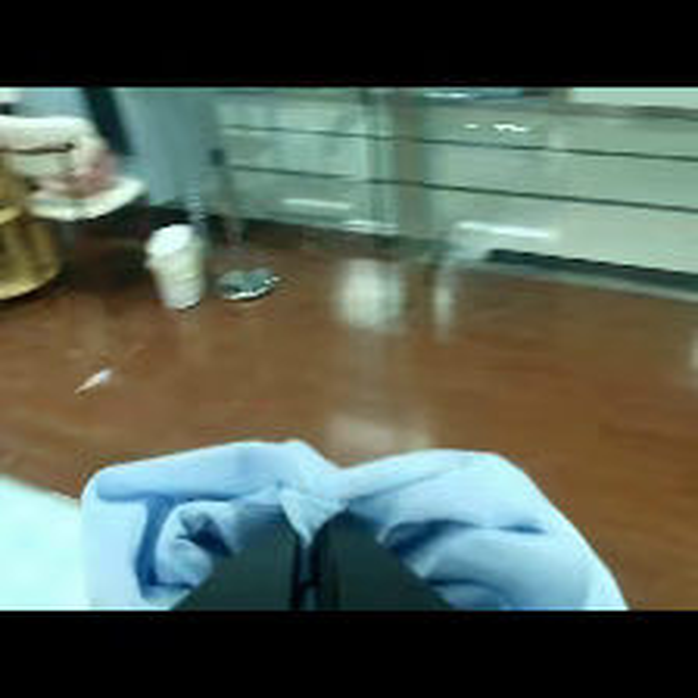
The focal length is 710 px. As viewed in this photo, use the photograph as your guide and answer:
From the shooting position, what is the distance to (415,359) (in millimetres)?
1116

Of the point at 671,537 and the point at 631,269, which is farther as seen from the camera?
the point at 631,269

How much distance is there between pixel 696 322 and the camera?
3.654 ft

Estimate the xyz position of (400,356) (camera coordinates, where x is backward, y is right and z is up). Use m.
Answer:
(-1.128, 0.154, 0.049)

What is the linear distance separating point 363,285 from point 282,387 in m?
0.309

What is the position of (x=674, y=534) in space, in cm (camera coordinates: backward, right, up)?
(-81.4, 42.2, -16.7)

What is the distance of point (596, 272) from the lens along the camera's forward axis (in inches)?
48.70

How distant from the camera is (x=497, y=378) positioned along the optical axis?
1061 millimetres

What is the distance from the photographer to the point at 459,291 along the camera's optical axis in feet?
4.115

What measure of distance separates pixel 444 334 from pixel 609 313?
26.9 centimetres

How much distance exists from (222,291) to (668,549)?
85.2 centimetres

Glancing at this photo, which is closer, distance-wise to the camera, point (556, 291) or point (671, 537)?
point (671, 537)

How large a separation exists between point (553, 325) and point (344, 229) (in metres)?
0.505

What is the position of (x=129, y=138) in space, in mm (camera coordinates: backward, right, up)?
(-1286, -313, 449)

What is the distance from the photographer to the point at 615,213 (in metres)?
1.186

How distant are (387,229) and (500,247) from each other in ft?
0.742

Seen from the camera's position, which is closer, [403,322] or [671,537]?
[671,537]

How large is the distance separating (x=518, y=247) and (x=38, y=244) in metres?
0.919

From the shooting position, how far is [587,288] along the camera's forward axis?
3.999 feet

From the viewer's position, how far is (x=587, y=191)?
118.9cm

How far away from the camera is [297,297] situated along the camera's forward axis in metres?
1.292
